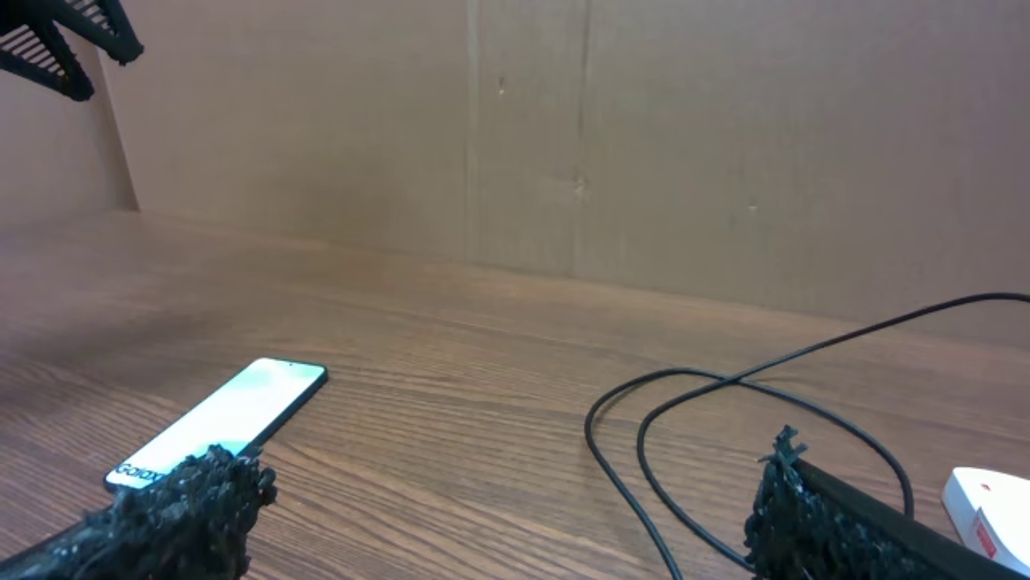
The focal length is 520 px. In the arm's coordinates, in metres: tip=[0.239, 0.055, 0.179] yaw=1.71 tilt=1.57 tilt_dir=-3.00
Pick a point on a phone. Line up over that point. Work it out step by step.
Phone: at (237, 418)
Where the gripper would land: below the picture
Gap right in the picture: about -0.209 m
Gap up in the picture: about 0.247 m
Picture right, in the arm's axes = (cos(yaw), sin(yaw)) = (cos(1.71), sin(1.71)) = (-0.139, 0.990)
Picture up, in the arm's axes = (-sin(yaw), cos(yaw)) = (-0.990, -0.139)
Move = gap right * picture right + gap up * picture up = -0.209 * (-0.139, 0.990) + 0.247 * (-0.990, -0.139) = (-0.215, -0.241) m
Goal = tip + move = (0.239, 0.055) + (-0.215, -0.241) = (0.024, -0.186) m
Length of the move = sqrt((-0.215)^2 + (-0.241)^2) = 0.323 m
Lined up to begin with (within 0.02 m)? 0.323 >= 0.02, so no
